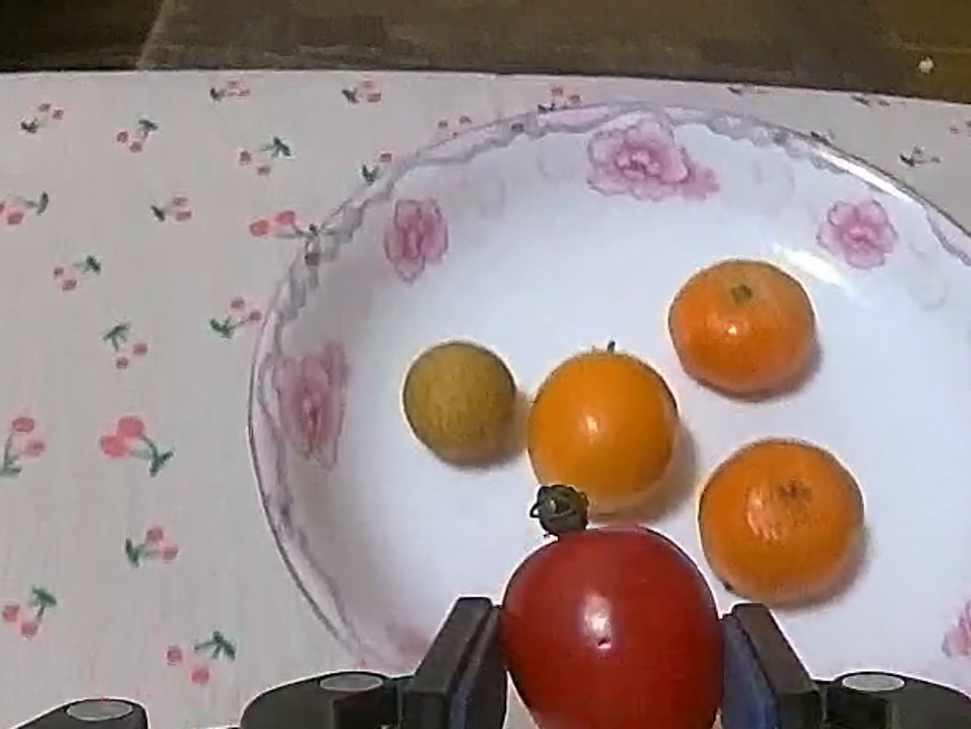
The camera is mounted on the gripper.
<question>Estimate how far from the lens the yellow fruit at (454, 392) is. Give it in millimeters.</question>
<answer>252 mm</answer>
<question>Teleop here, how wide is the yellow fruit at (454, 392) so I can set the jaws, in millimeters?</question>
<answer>25 mm</answer>
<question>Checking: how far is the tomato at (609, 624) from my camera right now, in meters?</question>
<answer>0.15 m</answer>
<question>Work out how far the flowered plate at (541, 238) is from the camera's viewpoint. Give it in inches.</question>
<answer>12 in</answer>
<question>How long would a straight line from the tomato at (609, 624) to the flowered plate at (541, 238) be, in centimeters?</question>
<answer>17 cm</answer>
